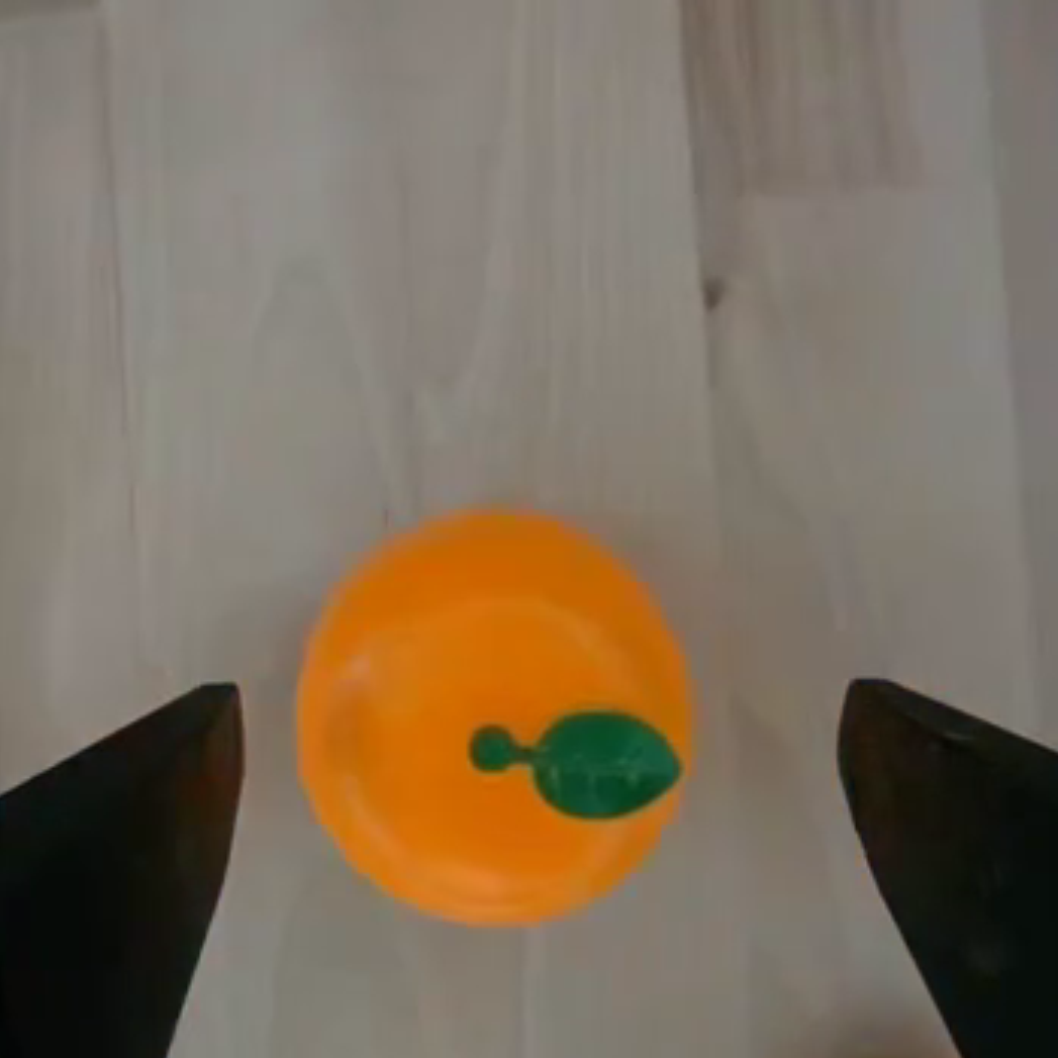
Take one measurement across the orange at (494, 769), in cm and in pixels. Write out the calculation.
Physical size ≈ 5.1 cm
Opposite edges: (494, 510), (494, 923)
Apparent size = 923 - 510 = 413 px
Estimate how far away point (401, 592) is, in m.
0.120
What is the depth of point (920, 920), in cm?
9.0
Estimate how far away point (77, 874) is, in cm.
8.0
